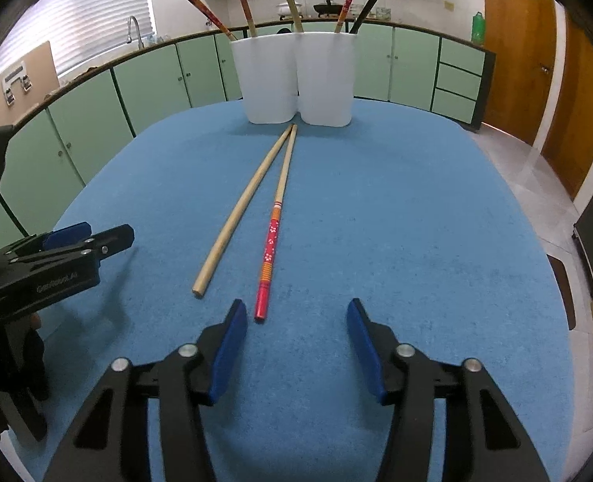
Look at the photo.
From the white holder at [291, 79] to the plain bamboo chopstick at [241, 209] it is 18.9cm.
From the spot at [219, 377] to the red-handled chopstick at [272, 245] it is 9.4cm.
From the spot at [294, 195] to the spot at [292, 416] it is 15.2cm.
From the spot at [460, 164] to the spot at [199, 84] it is 182.4cm.
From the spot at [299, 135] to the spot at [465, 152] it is 21.2cm.
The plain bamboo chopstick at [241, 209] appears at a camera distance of 17.4cm.
